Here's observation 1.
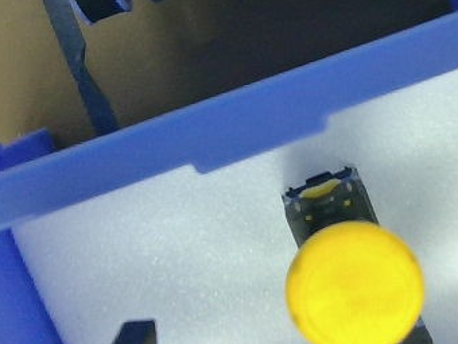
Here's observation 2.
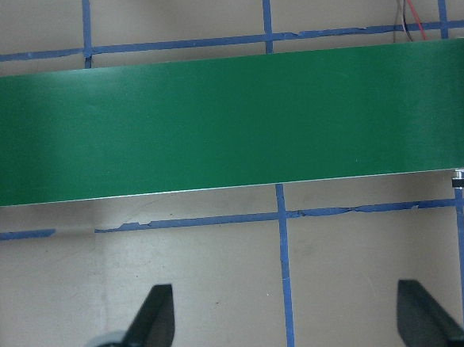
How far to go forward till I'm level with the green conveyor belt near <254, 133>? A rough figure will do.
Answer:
About 26 cm.
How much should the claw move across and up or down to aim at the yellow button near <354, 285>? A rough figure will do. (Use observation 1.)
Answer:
Right by 0 cm; up by 1 cm.
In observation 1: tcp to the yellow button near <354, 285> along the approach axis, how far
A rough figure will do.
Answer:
About 1 cm.
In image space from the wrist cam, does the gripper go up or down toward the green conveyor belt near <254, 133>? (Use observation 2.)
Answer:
Up.
